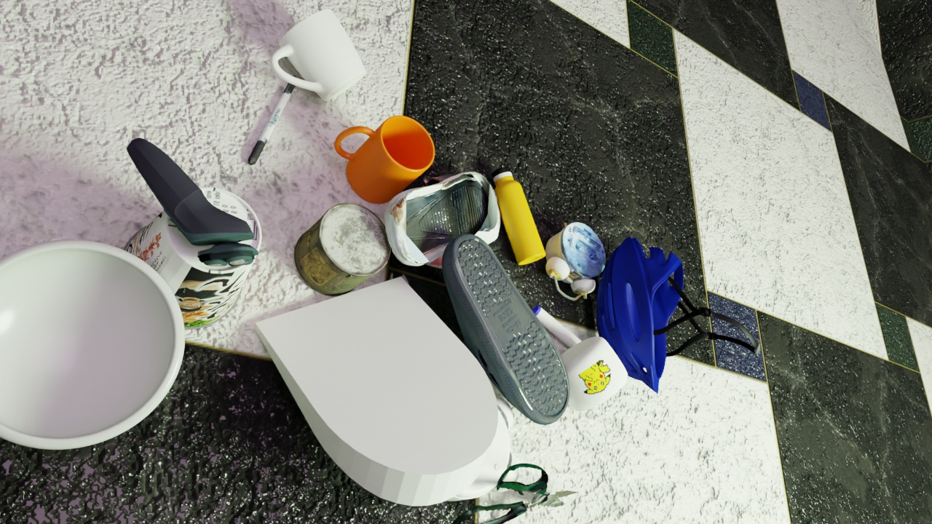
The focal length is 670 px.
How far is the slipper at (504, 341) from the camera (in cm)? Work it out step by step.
Edge pixels: (446, 247), (560, 417)
True size across the line of sight ≈ 26.0 cm
Size in the image = √((560 − 446)² + (417 − 247)²) = 205 px
Distance = focal length × true size / size in the image = 670 × 26.0 / 205 = 85.0 cm
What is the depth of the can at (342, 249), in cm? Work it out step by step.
Edge pixels: (303, 281), (380, 220)
True size across the line of sight ≈ 11.4 cm
Size in the image = √((380 − 303)² + (281 − 220)²) = 98 px
Distance = focal length × true size / size in the image = 670 × 11.4 / 98 = 77.9 cm
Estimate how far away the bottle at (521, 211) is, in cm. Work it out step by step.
Edge pixels: (498, 168), (532, 262)
True size across the line of sight ≈ 14.7 cm
Size in the image = √((532 − 498)² + (262 − 168)²) = 100 px
Distance = focal length × true size / size in the image = 670 × 14.7 / 100 = 98.5 cm
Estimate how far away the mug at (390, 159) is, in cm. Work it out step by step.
Edge pixels: (346, 174), (432, 139)
True size across the line of sight ≈ 11.8 cm
Size in the image = √((432 − 346)² + (174 − 139)²) = 93 px
Distance = focal length × true size / size in the image = 670 × 11.8 / 93 = 85.0 cm
